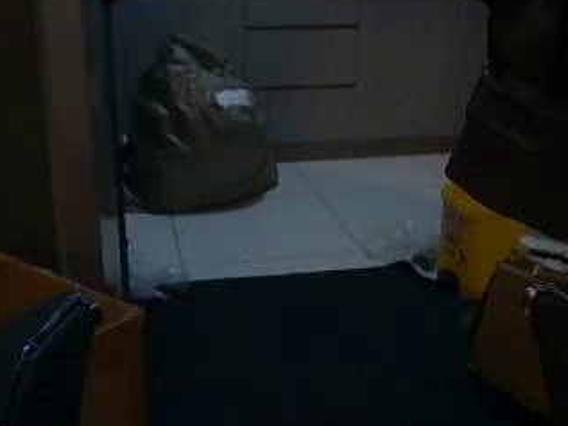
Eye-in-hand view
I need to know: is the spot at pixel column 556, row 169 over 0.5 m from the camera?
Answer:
No
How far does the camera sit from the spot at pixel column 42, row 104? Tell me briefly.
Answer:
Depth: 0.873 m.
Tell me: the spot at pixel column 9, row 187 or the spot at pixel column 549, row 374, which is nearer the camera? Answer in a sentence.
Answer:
I'd say the spot at pixel column 549, row 374.
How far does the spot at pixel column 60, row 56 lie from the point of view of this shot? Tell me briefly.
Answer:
About 0.862 m.
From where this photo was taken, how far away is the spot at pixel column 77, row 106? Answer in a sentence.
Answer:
The camera is 0.880 m from the spot at pixel column 77, row 106.
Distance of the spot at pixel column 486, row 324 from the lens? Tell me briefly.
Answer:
1.361 m or so.
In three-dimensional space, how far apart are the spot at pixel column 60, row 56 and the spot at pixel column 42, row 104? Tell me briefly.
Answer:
About 0.062 m.
